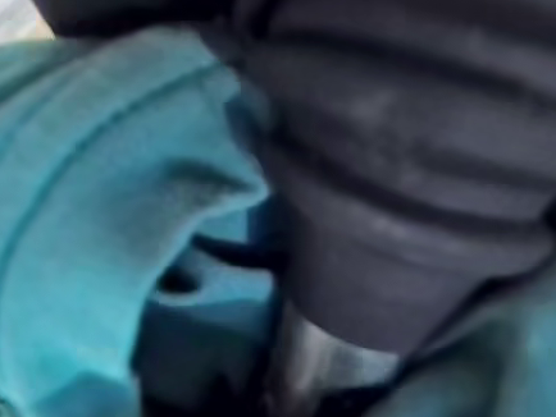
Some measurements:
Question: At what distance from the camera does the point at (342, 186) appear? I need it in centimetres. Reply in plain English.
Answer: The point at (342, 186) has a depth from the camera of 5.6 centimetres.

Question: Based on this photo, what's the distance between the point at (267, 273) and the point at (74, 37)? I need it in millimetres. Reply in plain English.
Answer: In the real scene, the point at (267, 273) and the point at (74, 37) are separated by 61 millimetres, point to point.

